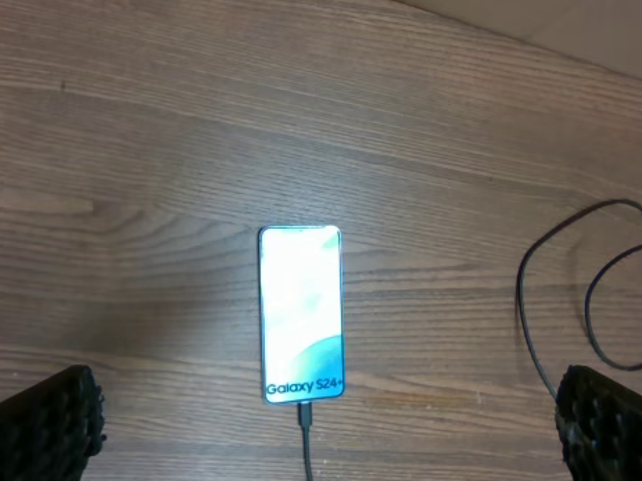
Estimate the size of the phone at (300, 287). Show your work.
Physical size ~ 15.7 cm
Endpoints: (299, 227), (304, 401)
Apparent size = sqrt((304 - 299)**2 + (401 - 227)**2) = 174 px
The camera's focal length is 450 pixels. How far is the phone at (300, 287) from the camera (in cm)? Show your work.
Distance from the camera = focal length * physical size / apparent size = 450 * 15.7 / 174 = 40.6 cm
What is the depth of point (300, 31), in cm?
43.2
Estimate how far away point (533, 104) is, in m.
0.500
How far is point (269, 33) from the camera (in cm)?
42.3
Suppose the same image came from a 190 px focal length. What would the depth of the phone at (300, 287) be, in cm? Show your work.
Distance from the camera = focal length * physical size / apparent size = 190 * 15.7 / 174 = 17.1 cm
